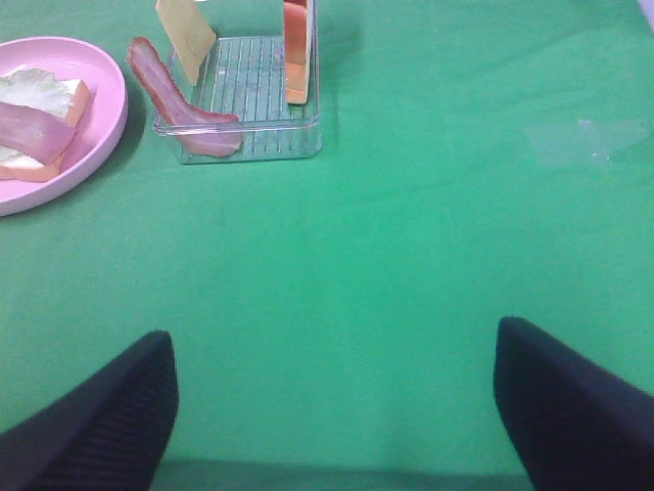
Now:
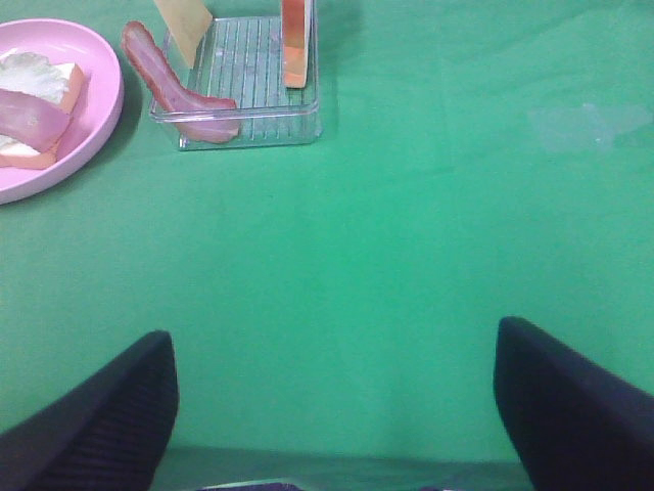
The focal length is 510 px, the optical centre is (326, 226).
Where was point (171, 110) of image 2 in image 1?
[174, 124]
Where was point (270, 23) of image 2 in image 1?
[272, 42]
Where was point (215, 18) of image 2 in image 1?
[218, 38]
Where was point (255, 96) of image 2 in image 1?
[257, 112]
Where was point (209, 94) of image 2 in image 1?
[212, 110]
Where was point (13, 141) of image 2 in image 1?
[18, 154]
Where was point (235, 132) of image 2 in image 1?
[237, 146]
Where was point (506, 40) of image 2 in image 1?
[503, 59]
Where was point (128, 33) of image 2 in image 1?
[134, 48]
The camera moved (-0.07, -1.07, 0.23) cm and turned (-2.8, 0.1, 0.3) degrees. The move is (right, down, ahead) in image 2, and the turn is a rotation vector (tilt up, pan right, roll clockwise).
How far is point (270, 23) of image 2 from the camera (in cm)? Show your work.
In image 1: (272, 42)
Lens distortion: small
With the camera's turn undone = (272, 42) rotated by (2.8, -0.1, -0.3) degrees = (269, 14)
Parallax in y = 14 − 23 = -9 px, too small to triangulate
Depth ≈ 50.9 cm
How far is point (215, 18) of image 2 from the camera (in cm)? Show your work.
In image 1: (218, 38)
Lens distortion: small
With the camera's turn undone = (218, 38) rotated by (2.8, -0.1, -0.3) degrees = (214, 10)
Parallax in y = 10 − 18 = -8 px, too small to triangulate
Depth ≈ 51.7 cm
